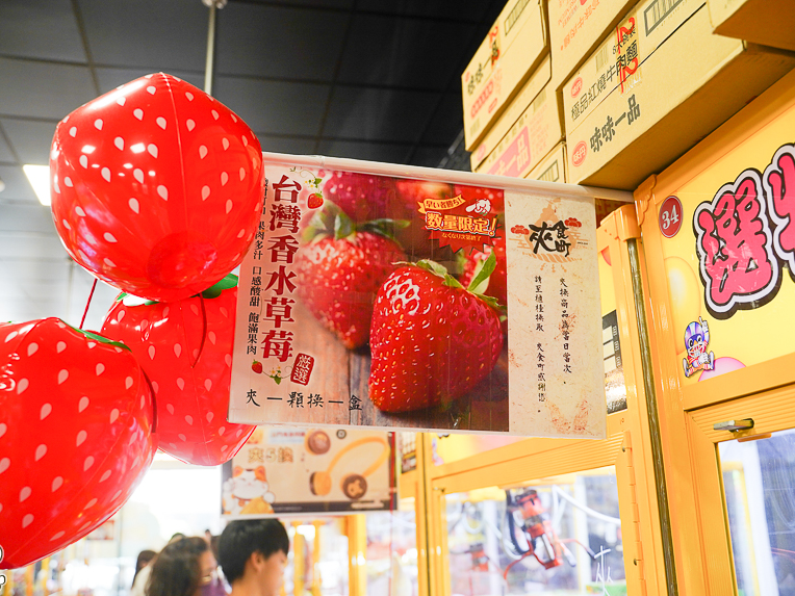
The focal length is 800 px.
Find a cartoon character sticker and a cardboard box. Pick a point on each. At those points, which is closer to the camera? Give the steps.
Cartoon character sticker: pixel (697, 347), depth ≈ 124.9 cm
Cardboard box: pixel (511, 113), depth ≈ 176.4 cm
Comparison: 124.9 < 176.4
Closer to the camera: cartoon character sticker
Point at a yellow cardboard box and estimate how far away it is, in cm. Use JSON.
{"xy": [527, 137], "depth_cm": 167.3}
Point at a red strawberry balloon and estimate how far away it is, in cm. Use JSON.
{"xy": [156, 188], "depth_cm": 103.7}
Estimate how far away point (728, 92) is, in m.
1.167
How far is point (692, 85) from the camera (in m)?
1.167
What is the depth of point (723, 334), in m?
1.198
